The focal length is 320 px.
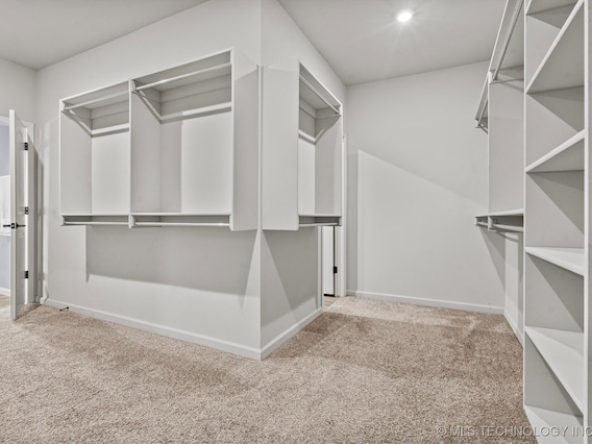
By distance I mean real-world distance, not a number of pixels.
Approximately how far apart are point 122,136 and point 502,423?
3535 millimetres

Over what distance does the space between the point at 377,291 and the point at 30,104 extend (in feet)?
15.5

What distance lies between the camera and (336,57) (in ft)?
11.2

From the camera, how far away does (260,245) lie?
7.58ft

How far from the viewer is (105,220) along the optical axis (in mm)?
3121

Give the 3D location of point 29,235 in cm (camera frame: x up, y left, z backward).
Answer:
(-15, 308, -363)

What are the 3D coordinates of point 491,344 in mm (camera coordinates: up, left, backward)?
(-988, -1575, -2560)

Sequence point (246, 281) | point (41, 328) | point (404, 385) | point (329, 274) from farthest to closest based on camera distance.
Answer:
point (329, 274) → point (41, 328) → point (246, 281) → point (404, 385)

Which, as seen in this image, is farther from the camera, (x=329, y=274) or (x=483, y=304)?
(x=329, y=274)

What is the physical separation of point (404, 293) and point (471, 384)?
1835 millimetres

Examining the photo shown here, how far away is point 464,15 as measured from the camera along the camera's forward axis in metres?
2.71

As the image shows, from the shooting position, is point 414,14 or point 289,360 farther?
point 414,14

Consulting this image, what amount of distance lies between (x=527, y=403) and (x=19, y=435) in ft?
8.18

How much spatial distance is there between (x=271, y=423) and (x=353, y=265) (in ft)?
8.70

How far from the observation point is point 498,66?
2290 millimetres

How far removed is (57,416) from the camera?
162 cm

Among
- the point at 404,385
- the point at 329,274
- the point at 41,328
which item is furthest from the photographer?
the point at 329,274

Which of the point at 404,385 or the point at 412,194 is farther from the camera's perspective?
the point at 412,194

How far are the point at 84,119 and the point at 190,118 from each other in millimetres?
1354

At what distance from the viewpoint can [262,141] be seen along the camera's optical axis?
230cm

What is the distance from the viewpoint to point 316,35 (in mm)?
3018

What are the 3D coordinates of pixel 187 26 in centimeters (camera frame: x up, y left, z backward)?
(163, 91, -263)

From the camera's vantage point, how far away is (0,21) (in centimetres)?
283
